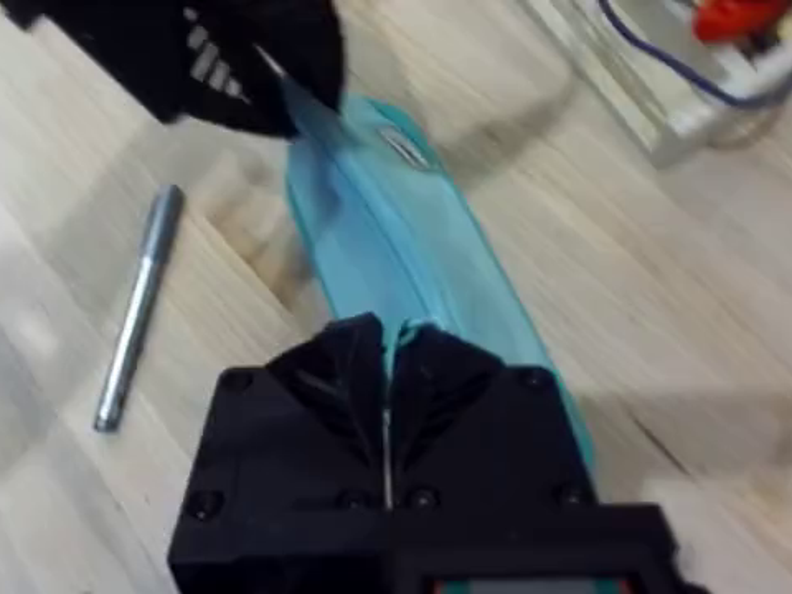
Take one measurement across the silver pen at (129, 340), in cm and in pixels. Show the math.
Real size ~ 14.2 cm
Edges: (105, 431), (172, 185)
Size in the image = sqrt((172 - 105)**2 + (431 - 185)**2) = 255 px
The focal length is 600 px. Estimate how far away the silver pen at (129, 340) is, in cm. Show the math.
Depth = focal length * real size / size in the image = 600 * 14.2 / 255 = 33.4 cm
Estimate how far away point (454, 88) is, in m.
0.334
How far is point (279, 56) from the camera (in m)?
0.231
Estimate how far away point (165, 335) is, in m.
0.340
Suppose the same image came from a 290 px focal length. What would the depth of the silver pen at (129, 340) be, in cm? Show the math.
Depth = focal length * real size / size in the image = 290 * 14.2 / 255 = 16.1 cm
